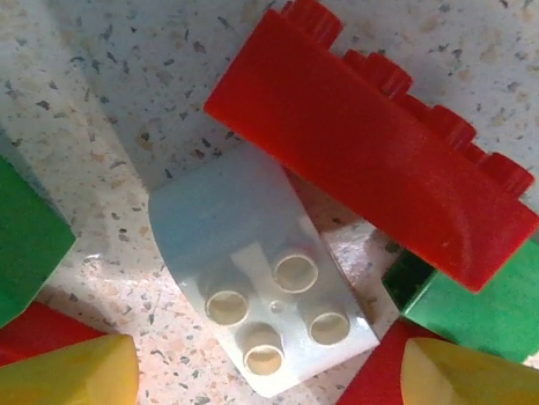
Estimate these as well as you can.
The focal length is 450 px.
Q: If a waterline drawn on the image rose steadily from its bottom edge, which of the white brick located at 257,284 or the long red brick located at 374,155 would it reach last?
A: The long red brick
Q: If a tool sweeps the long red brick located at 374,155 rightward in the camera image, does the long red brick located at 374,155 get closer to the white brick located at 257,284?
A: No
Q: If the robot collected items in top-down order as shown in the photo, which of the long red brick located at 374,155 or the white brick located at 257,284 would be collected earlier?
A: The long red brick
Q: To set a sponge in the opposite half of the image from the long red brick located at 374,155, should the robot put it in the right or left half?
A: Left
